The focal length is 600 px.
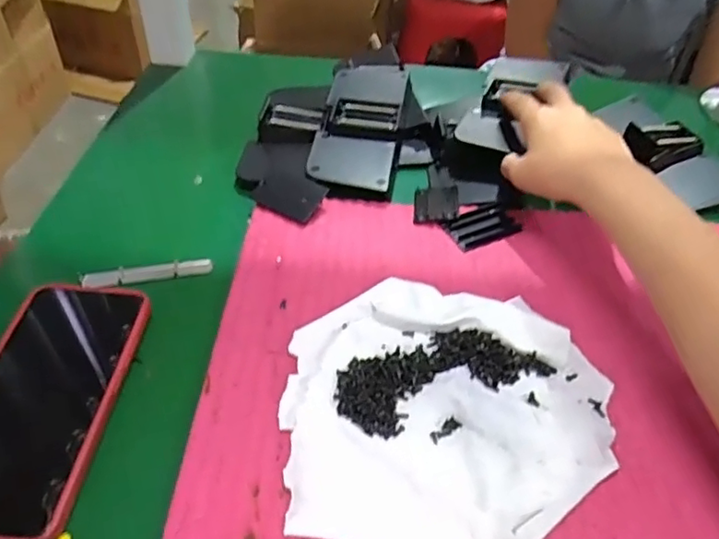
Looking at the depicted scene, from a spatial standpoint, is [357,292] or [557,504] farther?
[357,292]

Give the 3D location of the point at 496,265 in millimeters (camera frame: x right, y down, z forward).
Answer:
(101, -3, 442)

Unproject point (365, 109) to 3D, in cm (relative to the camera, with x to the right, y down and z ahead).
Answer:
(0.5, -14.3, 53.5)

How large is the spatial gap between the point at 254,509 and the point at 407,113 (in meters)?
0.386

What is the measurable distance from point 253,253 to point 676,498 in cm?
30.4

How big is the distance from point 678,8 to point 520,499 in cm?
82.7

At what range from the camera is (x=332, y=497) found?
309 mm

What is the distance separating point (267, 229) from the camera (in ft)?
1.494

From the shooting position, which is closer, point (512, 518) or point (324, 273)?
point (512, 518)

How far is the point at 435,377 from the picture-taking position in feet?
1.186

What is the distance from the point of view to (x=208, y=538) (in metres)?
0.293

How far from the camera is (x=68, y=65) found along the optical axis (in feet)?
6.925

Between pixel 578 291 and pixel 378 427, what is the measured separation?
0.180m

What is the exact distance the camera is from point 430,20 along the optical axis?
1.767 meters

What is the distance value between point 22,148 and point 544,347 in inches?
73.02

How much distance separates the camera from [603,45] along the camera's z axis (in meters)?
0.946

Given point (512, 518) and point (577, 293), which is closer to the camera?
point (512, 518)

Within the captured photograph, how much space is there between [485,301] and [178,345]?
0.207m

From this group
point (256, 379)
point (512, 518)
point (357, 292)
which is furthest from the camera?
point (357, 292)

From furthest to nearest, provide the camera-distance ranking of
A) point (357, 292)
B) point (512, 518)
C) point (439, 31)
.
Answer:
point (439, 31)
point (357, 292)
point (512, 518)

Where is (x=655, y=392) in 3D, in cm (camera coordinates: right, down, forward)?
(17.9, 7.4, 36.2)

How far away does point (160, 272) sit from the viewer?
42.6 cm

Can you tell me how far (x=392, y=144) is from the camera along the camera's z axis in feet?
1.668
